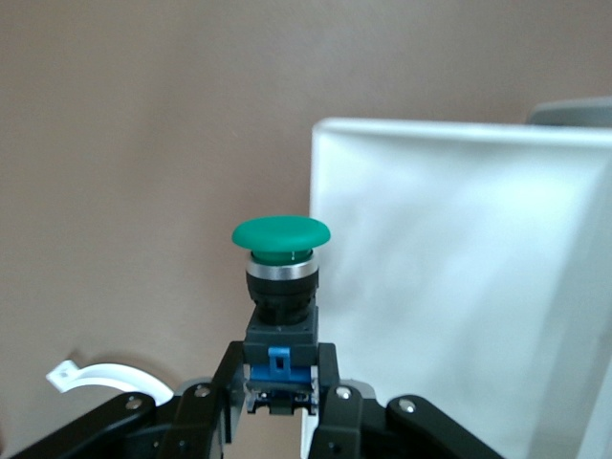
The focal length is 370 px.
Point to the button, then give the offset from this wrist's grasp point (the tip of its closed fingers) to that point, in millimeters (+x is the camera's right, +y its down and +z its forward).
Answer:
(282,259), offset (1, -49, -19)

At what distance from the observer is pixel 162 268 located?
361 millimetres

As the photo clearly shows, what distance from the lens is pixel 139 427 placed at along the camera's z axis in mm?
104

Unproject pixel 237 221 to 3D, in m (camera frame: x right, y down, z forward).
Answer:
(-0.064, -0.009, 0.335)

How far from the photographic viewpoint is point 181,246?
0.350 m

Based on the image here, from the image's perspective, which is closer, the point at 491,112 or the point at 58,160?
the point at 491,112

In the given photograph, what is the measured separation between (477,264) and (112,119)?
1.043ft

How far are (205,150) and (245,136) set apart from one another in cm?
3.8

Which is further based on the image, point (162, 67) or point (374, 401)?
point (162, 67)

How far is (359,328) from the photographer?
278 mm

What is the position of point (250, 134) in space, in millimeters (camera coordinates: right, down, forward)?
(-49, -81, 310)

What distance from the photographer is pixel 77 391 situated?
0.423 metres

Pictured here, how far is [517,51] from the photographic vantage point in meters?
0.266

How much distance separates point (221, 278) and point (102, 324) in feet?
0.492

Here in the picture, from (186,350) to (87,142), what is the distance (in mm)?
225

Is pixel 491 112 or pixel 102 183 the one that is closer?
pixel 491 112

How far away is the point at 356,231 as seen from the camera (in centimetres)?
24.4

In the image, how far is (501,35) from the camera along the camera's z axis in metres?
0.265
